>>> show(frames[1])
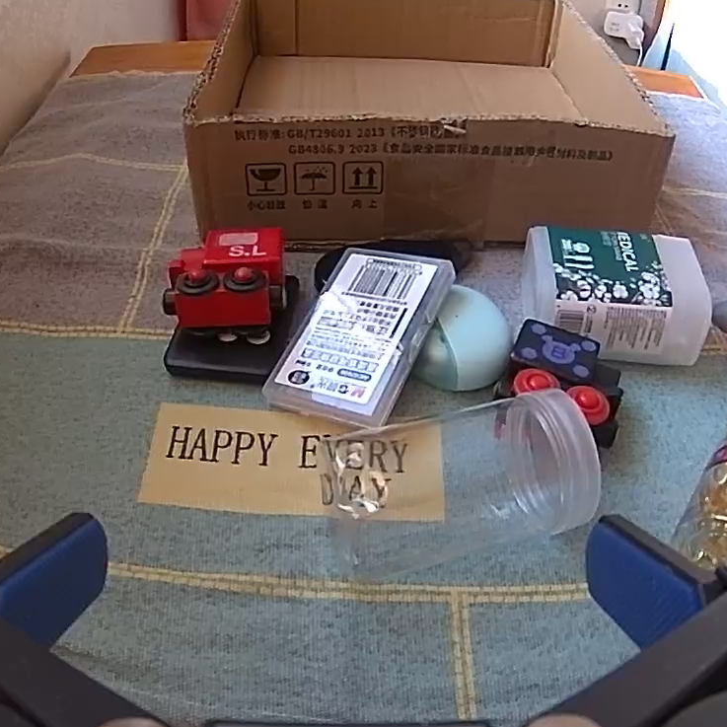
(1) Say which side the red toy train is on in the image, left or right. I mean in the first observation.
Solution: left
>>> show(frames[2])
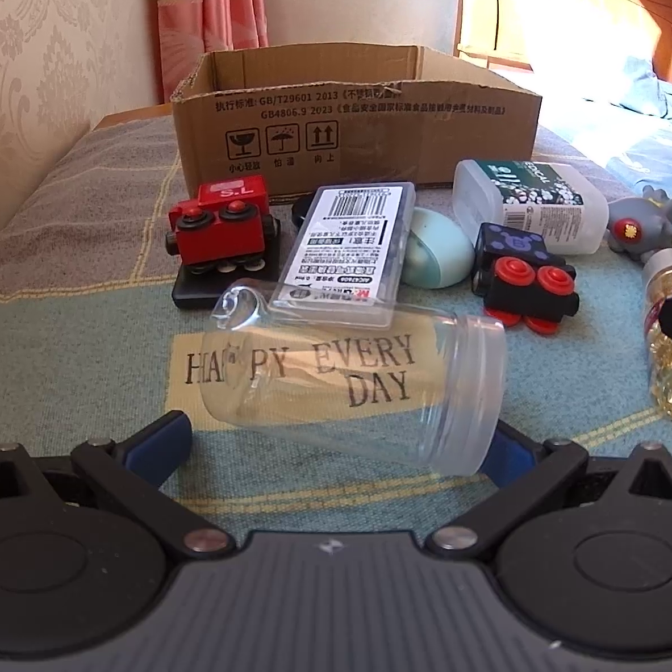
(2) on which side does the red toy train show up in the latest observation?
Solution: left
